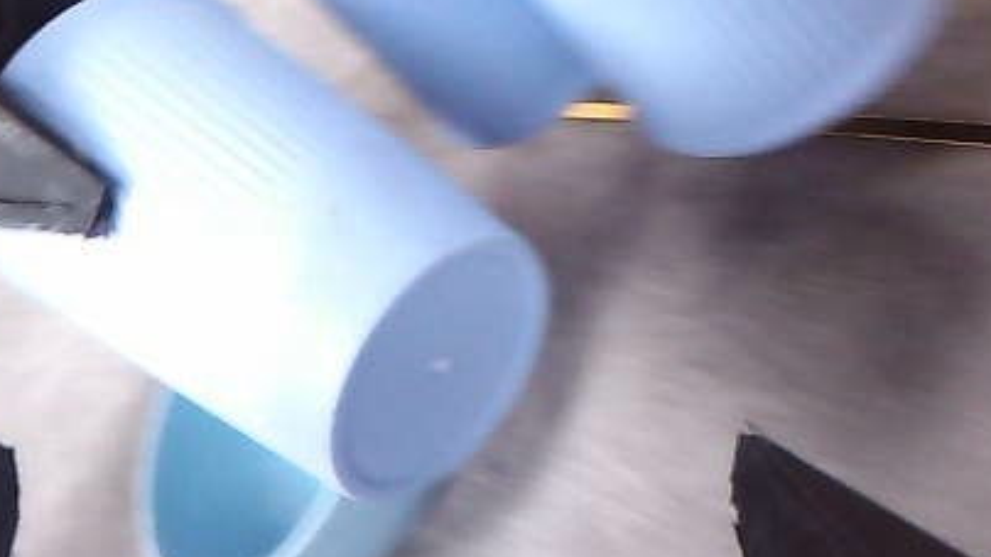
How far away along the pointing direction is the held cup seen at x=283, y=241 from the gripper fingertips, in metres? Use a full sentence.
The fingertips would draw even with the held cup seen at x=283, y=241 after a forward move of 0.090m.

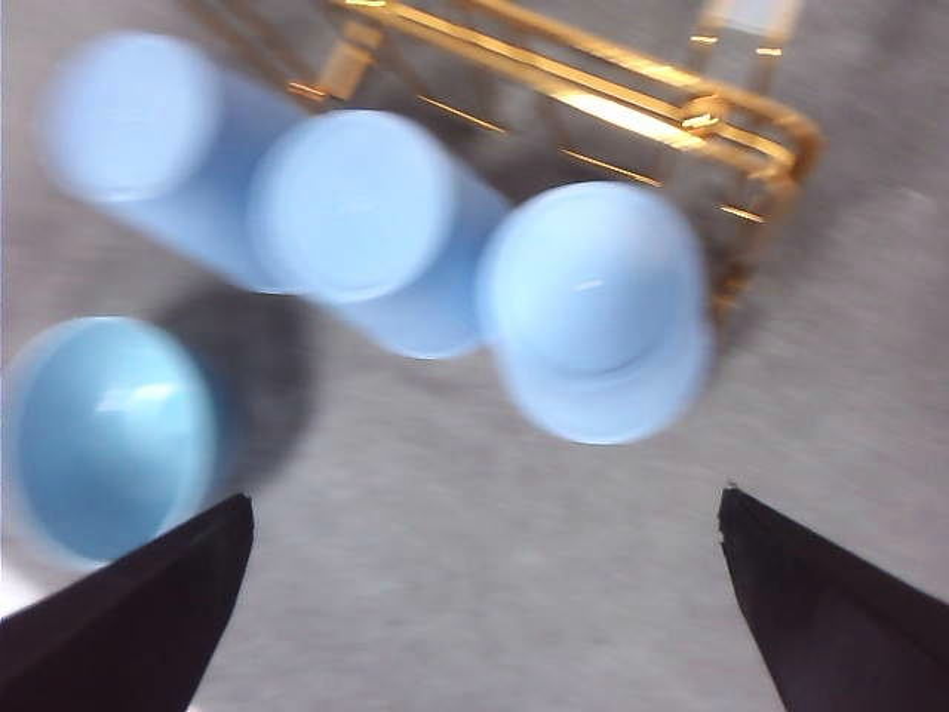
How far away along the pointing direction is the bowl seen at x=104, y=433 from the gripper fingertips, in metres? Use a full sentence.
The fingertips would draw even with the bowl seen at x=104, y=433 after a forward move of 0.231m.

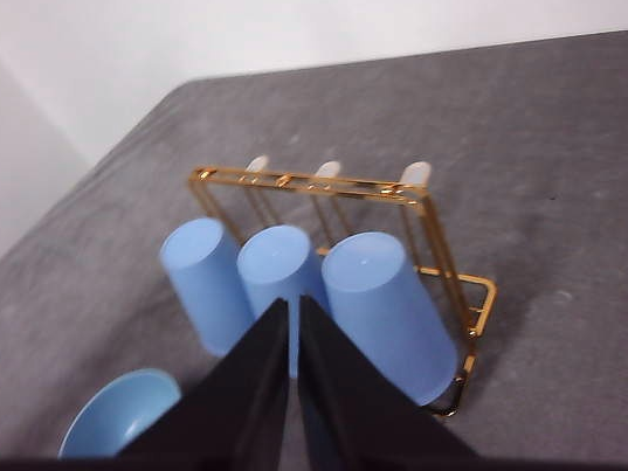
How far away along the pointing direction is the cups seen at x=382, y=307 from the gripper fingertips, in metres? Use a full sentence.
The fingertips would draw even with the cups seen at x=382, y=307 after a forward move of 0.178m.

